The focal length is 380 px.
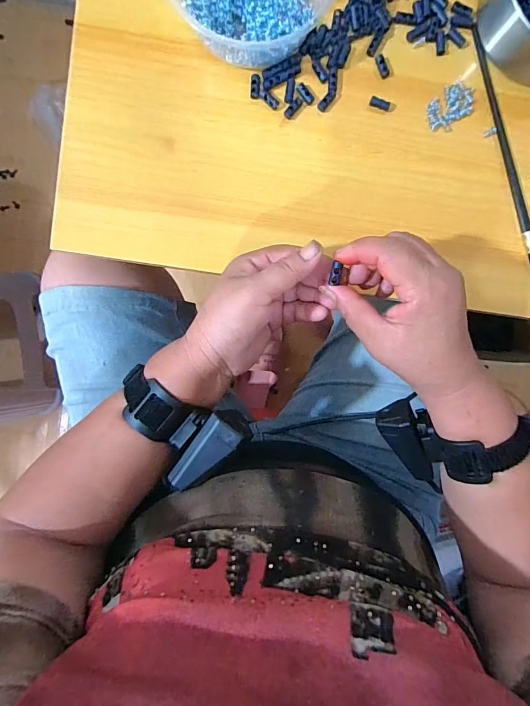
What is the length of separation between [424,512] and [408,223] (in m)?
0.30

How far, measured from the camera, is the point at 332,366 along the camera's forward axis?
0.46 meters

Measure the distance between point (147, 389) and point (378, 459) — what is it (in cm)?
26.7

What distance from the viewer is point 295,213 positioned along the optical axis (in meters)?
0.35

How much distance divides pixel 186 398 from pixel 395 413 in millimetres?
171

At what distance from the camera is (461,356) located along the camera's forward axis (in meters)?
0.25

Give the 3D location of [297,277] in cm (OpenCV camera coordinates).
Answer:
(2.2, -5.1, 25.8)

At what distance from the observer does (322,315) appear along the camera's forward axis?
0.992 ft

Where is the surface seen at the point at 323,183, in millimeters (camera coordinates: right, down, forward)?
(54, -156, 347)

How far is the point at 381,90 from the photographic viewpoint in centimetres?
34.1

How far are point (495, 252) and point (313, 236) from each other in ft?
0.57

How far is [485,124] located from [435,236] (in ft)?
0.36

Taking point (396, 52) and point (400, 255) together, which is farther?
point (396, 52)

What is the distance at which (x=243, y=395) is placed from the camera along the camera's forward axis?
2.701 feet

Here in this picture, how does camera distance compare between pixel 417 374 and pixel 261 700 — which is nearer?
pixel 261 700

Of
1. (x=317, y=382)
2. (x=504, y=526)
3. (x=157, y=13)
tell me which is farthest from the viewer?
(x=317, y=382)

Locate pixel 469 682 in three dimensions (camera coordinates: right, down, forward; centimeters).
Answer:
(10.1, 16.3, 18.8)

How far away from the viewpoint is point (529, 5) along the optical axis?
12.60 inches

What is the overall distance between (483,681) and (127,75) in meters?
0.49

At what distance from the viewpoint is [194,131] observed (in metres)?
0.34

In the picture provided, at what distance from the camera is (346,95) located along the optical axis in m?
0.34

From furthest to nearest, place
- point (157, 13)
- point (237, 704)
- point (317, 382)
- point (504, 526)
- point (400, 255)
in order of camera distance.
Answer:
point (317, 382) → point (157, 13) → point (504, 526) → point (400, 255) → point (237, 704)

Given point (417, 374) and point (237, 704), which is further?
point (417, 374)
